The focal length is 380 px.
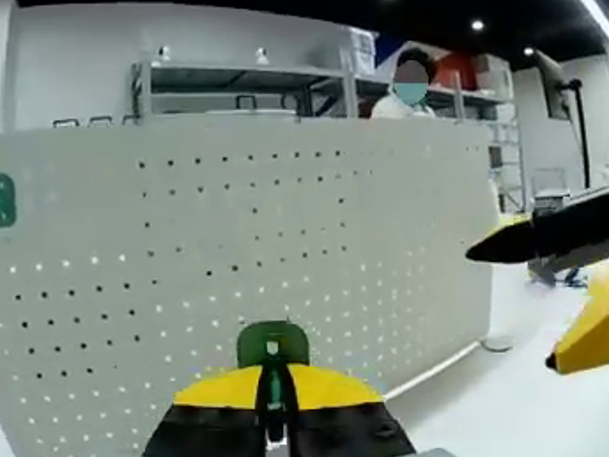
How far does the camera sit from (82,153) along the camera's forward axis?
0.887 ft

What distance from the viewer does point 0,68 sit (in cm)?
165.4

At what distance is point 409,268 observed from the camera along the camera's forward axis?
0.474m

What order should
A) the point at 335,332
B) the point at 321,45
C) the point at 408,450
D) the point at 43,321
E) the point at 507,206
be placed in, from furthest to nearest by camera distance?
the point at 507,206 > the point at 321,45 > the point at 335,332 > the point at 43,321 > the point at 408,450

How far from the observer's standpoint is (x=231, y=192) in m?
0.343

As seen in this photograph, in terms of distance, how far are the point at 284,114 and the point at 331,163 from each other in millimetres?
2183

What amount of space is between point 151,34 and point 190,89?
589mm

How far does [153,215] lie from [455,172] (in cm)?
41.4

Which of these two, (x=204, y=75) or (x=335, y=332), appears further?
(x=204, y=75)

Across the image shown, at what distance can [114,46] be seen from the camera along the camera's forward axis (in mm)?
2302

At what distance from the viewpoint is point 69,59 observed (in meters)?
2.129

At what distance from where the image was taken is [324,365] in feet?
1.370

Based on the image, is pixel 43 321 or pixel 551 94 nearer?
pixel 43 321

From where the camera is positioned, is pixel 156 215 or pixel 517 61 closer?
pixel 156 215

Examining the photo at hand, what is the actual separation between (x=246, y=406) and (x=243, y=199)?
0.281m

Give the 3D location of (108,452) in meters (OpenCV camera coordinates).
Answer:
(-0.191, 0.238, 0.297)

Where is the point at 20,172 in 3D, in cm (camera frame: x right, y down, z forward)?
(-23.5, -4.1, 24.3)

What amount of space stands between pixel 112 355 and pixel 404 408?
368mm

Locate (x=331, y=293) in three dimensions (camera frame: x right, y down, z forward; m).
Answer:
(0.031, 0.072, 0.412)

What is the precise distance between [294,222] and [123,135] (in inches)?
7.36

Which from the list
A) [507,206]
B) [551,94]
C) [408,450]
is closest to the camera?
[408,450]

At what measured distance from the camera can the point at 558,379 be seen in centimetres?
42.2

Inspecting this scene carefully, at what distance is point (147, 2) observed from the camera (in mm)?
2394
